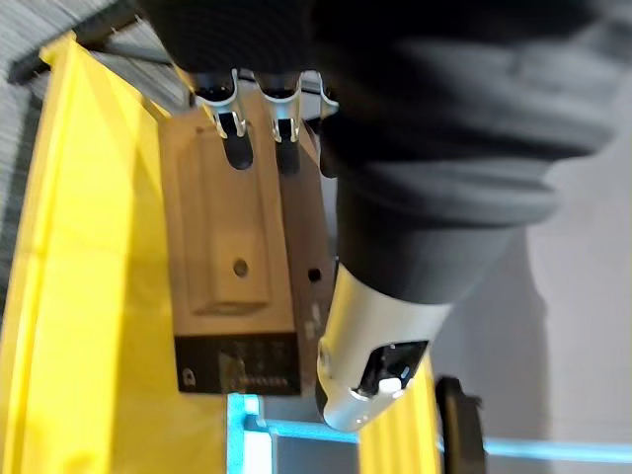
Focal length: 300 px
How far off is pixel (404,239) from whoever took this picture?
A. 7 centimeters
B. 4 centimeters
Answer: A. 7 centimeters
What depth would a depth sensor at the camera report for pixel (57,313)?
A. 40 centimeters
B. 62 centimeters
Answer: A. 40 centimeters
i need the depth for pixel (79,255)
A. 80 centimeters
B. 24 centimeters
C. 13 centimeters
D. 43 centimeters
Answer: D. 43 centimeters
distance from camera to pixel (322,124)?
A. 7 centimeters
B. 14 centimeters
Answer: A. 7 centimeters
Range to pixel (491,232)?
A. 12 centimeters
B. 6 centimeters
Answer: B. 6 centimeters
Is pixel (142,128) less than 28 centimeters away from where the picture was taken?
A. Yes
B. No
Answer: B. No
